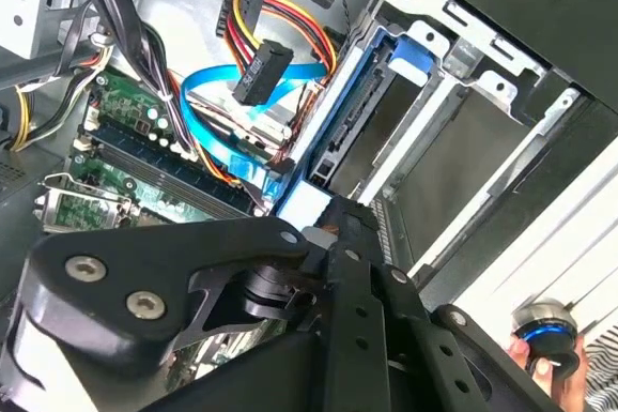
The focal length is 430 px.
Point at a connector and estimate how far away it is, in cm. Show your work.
Position in the image: (256, 85)
Opposite edges: (245, 104), (281, 44)
Apparent span = √((281 − 245)² + (104 − 44)²) = 70 px
True span ≈ 2.4 cm
Depth = focal length × true span ÷ apparent span = 430 × 2.4 ÷ 70 = 14.7 cm
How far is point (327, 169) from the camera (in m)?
0.20
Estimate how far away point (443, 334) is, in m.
0.10
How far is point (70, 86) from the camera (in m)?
0.31
